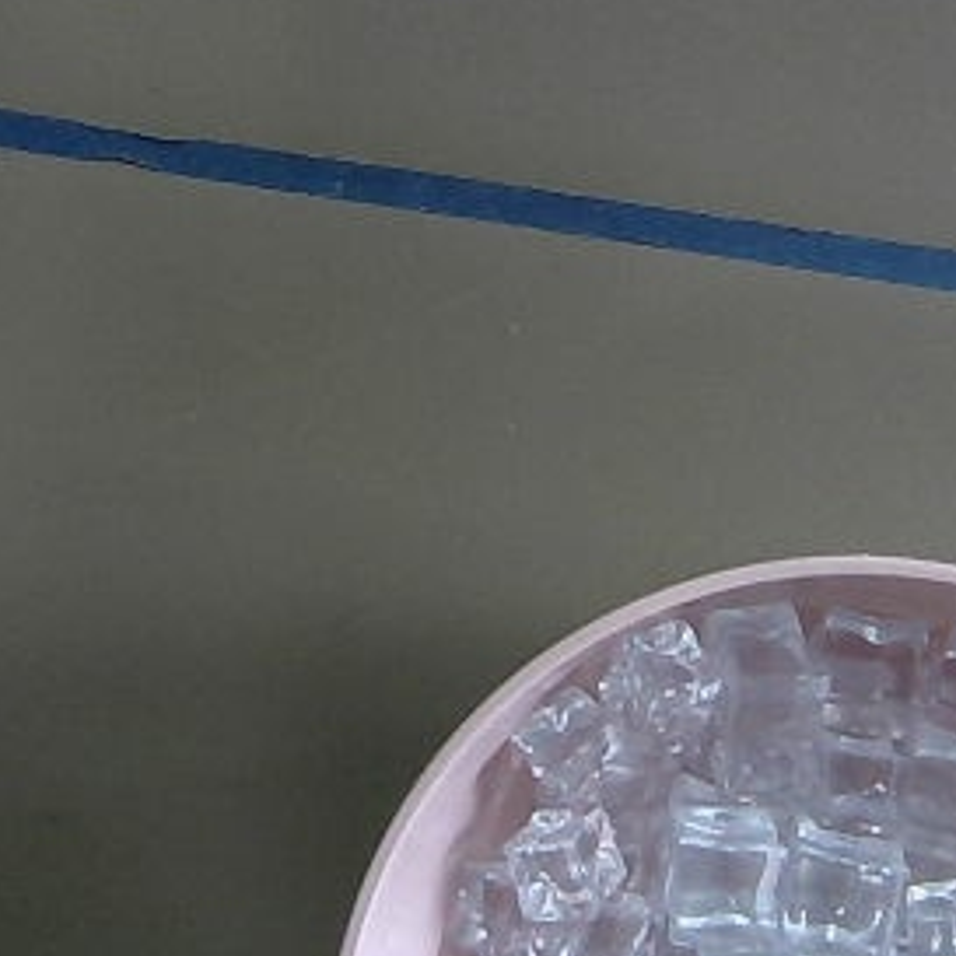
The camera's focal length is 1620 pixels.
Input: Measure the width of the ice at x=838, y=880 from the image. Measure in centimetres. Tell me briefly.
Output: Something like 2.4 centimetres.
